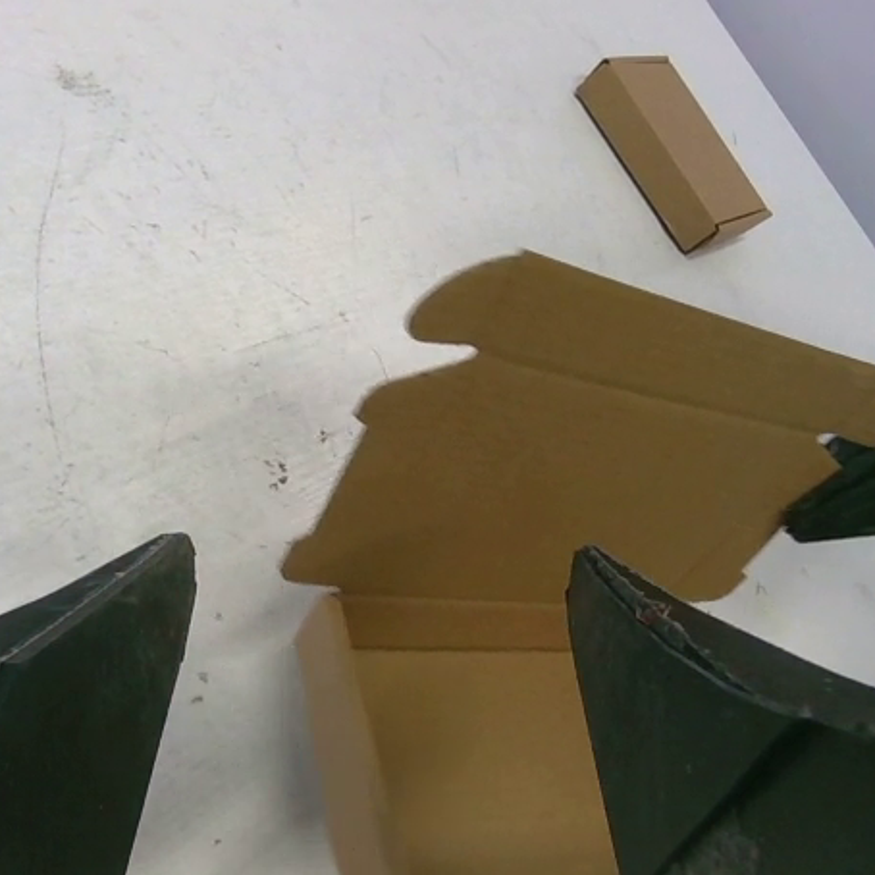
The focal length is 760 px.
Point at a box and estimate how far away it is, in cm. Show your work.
Position in the image: (704, 201)
Edges: (611, 60), (729, 236)
Apparent size = √((729 − 611)² + (236 − 60)²) = 212 px
Real size ≈ 13.2 cm
Depth = focal length × real size ÷ apparent size = 760 × 13.2 ÷ 212 = 47.3 cm
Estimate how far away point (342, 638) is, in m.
0.198
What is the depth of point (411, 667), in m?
0.233
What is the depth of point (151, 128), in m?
0.301
